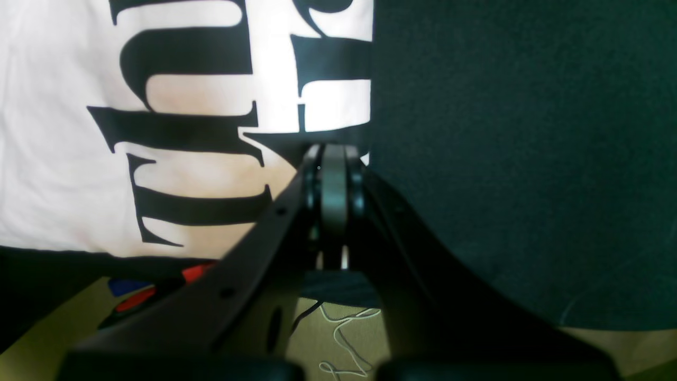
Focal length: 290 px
The spot at (60, 186) is at a depth of 15.7 cm.
The distance from the camera to the spot at (651, 144) is 14.1 cm.
Between the spot at (156, 326) and the spot at (587, 228), the one that lies farther from the camera is the spot at (587, 228).
The depth of the spot at (372, 161) is 15.8 cm.
The spot at (650, 219) has a depth from the camera of 15.4 cm.
The z-distance from the camera to the spot at (665, 150) is 14.1 cm.
